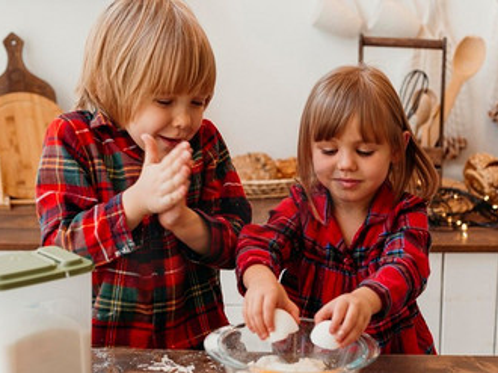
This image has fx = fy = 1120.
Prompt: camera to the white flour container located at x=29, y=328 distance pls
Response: 1.35 m.

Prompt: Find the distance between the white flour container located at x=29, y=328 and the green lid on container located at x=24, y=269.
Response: 0.07 m.

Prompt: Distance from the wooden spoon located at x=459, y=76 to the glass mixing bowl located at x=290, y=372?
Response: 1.57 m.

